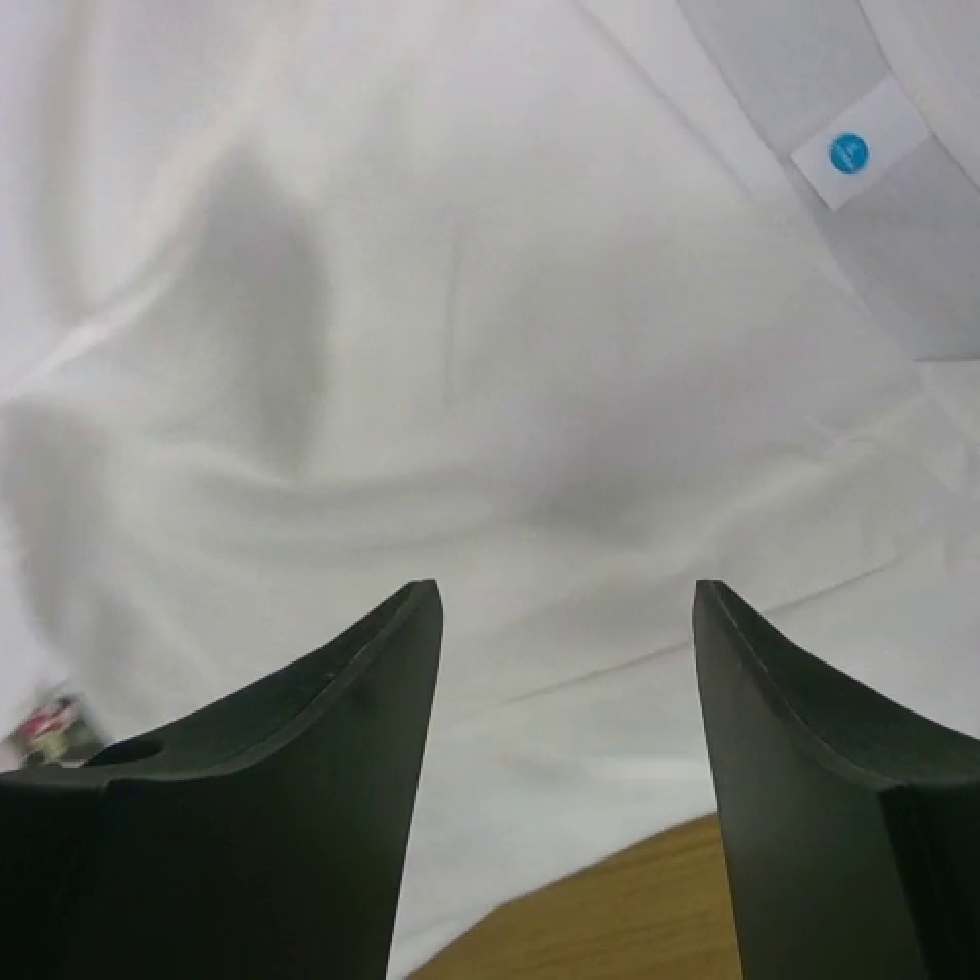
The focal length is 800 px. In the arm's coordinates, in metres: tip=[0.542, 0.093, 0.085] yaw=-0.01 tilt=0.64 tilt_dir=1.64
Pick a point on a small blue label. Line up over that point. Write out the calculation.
Small blue label: at (850, 152)
Spot straight below the gripper: (585, 517)
Error right in the picture ≈ 0.062 m
Error up in the picture ≈ 0.087 m
Picture right, in the arm's axes = (cos(yaw), sin(yaw)) = (cos(-0.01), sin(-0.01)) = (1.000, -0.010)
Picture up, in the arm's axes = (-sin(yaw), cos(yaw)) = (0.010, 1.000)
Move = error right * picture right + error up * picture up = 0.062 * (1.000, -0.010) + 0.087 * (0.010, 1.000) = (0.063, 0.086) m
New position = tip + move = (0.542, 0.093) + (0.063, 0.086) = (0.605, 0.179) m
Distance to move = sqrt(0.063^2 + 0.086^2) = 0.107 m
Lined up before the move (within 0.02 m)? 0.107 >= 0.02, so no
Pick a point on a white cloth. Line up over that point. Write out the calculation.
White cloth: at (460, 295)
Spot straight below the gripper: (585, 517)
Error right in the picture ≈ -0.029 m
Error up in the picture ≈ 0.056 m
Picture right, in the arm's axes = (cos(yaw), sin(yaw)) = (cos(-0.01), sin(-0.01)) = (1.000, -0.010)
Picture up, in the arm's axes = (-sin(yaw), cos(yaw)) = (0.010, 1.000)
Move = error right * picture right + error up * picture up = -0.029 * (1.000, -0.010) + 0.056 * (0.010, 1.000) = (-0.028, 0.056) m
New position = tip + move = (0.542, 0.093) + (-0.028, 0.056) = (0.514, 0.149) m
Distance to move = sqrt((-0.028)^2 + 0.056^2) = 0.063 m
Lined up before the move (within 0.02 m)? 0.063 >= 0.02, so no
